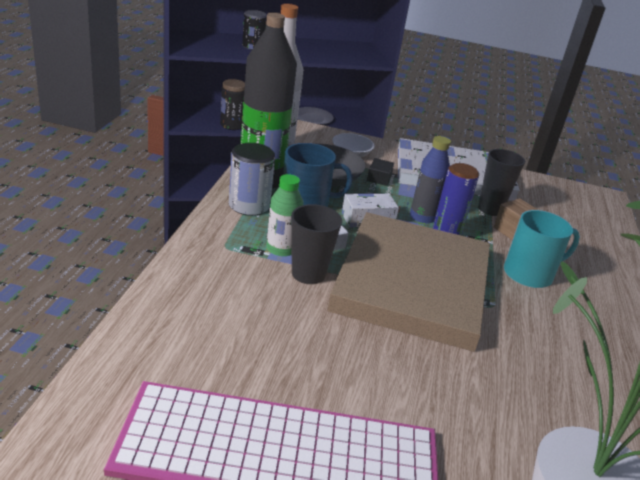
What's the camera's distance to the mug at 314,175? Report lengths in mm. Reply in plain English.
Answer: It's about 1148 mm away.
How much farther than the bottle at 431,181 is the bowl at 354,143 from the camera? Report lengths in mm. Reply in plain English.
Answer: By about 270 mm.
The cup at 499,179 nearer to the lens than the spot at pixel 258,6? (yes/no)
Answer: Yes.
How far from the camera would you say the spot at pixel 516,135 is? Report lengths in mm. Reply in plain English.
Answer: The camera is 3880 mm from the spot at pixel 516,135.
